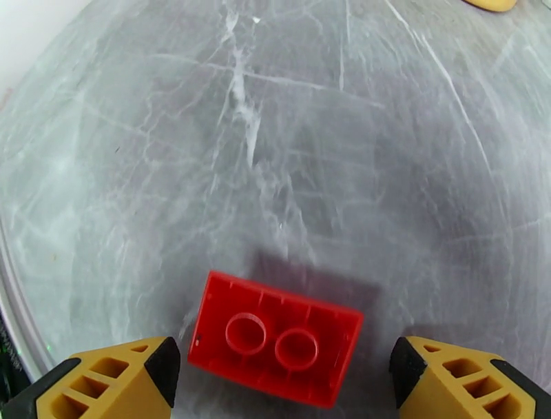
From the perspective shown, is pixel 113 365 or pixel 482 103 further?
pixel 482 103

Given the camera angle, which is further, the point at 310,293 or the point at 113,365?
the point at 310,293

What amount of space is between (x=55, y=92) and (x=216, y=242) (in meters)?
0.188

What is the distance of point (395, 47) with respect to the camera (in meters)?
0.121

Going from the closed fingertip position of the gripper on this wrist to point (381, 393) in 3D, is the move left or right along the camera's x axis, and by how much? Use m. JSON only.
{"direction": "right", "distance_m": 0.036}

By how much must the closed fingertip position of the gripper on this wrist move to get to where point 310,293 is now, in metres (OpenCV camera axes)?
(0.008, -0.020, 0.012)

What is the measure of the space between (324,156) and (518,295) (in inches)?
4.22

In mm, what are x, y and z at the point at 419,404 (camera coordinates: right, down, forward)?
(42, 60, 66)

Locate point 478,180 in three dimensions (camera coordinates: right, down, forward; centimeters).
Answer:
(8.4, -1.3, 10.2)

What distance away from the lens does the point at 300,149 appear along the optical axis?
11.5 cm

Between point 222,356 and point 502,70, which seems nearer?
point 222,356

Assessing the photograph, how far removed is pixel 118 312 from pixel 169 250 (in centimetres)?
4.1

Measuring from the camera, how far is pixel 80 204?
0.124 meters

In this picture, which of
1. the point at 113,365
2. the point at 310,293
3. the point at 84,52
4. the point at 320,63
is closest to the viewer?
the point at 113,365

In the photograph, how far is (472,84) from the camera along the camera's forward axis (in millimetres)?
112

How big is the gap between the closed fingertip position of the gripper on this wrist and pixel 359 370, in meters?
0.028

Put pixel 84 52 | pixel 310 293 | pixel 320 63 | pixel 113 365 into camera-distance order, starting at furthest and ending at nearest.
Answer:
pixel 84 52, pixel 320 63, pixel 310 293, pixel 113 365

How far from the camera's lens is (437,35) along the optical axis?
0.121 metres

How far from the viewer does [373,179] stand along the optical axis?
108mm

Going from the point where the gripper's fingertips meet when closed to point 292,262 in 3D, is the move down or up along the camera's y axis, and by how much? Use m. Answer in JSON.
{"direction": "up", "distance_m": 0.030}

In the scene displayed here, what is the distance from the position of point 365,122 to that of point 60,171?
16.8 centimetres

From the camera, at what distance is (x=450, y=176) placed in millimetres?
104

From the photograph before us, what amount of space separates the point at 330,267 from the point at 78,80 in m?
0.205

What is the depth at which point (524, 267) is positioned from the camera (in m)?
0.091

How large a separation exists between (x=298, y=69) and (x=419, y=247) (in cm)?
9.3

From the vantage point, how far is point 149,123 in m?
0.128

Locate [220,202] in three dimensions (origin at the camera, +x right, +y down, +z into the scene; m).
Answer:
(-0.025, -0.003, 0.114)
